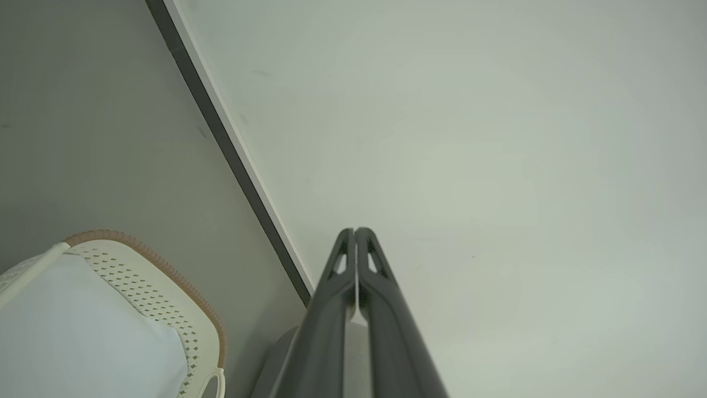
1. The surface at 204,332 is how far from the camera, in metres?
About 0.432m
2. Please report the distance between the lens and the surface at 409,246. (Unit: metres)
About 0.807m
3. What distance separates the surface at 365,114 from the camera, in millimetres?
About 655mm
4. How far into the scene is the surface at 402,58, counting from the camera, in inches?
About 23.3in
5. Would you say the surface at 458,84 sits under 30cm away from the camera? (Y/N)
N
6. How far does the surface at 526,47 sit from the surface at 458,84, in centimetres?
About 13.8cm
